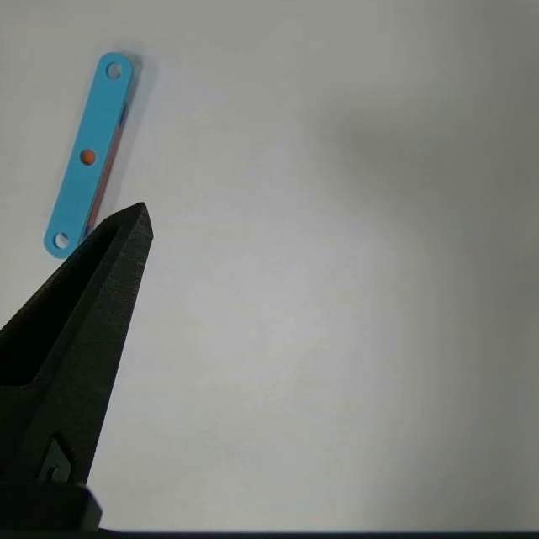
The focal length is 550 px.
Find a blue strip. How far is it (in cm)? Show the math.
Pixel: (109, 92)
Endpoints: (59, 257), (122, 55)
Apparent size = √((122 - 59)² + (257 - 55)²) = 212 px
True size ≈ 11.9 cm
Distance = focal length × true size / apparent size = 550 × 11.9 / 212 = 30.9 cm
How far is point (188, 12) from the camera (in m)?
0.307
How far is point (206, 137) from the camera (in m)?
0.312
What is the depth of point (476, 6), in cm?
29.5
